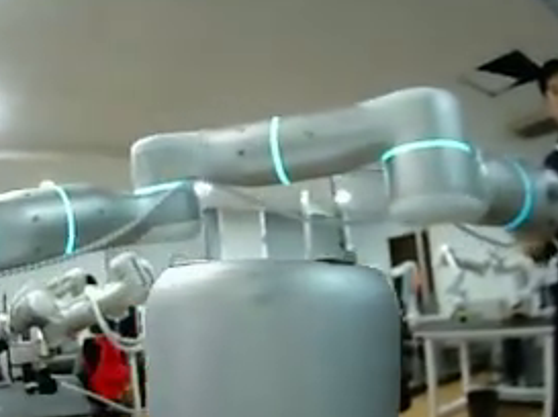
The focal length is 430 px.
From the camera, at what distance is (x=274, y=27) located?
249.6 centimetres

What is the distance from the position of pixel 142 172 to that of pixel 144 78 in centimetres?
245.6

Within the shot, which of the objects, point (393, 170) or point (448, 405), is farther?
point (448, 405)

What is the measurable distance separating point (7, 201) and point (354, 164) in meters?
0.455

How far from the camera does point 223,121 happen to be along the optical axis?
11.823ft

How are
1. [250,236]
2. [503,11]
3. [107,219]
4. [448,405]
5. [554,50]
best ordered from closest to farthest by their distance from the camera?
1. [107,219]
2. [503,11]
3. [554,50]
4. [448,405]
5. [250,236]

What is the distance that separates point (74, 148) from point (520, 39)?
3.707 meters

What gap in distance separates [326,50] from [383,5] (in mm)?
548

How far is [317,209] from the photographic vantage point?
17.027ft

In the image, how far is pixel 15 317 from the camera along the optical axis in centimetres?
125.3

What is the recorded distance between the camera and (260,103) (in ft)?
11.126

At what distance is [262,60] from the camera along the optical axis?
9.246 ft

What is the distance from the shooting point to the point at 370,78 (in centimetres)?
312.9

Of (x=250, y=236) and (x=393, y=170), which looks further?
(x=250, y=236)

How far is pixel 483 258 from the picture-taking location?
12.562 ft

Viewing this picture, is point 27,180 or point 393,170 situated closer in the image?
point 393,170

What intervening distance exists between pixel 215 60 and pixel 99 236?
243.9 cm

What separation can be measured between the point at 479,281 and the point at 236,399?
13.339 ft

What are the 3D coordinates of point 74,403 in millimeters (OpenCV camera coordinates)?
(-770, 696, 1361)

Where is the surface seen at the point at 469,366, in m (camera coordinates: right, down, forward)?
(1.648, 1.312, 3.287)

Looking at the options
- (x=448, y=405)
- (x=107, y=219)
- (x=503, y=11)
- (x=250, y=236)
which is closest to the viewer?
(x=107, y=219)

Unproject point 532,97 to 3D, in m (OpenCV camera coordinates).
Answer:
(2.271, -1.107, 3.388)

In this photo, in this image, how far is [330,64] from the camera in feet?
9.648
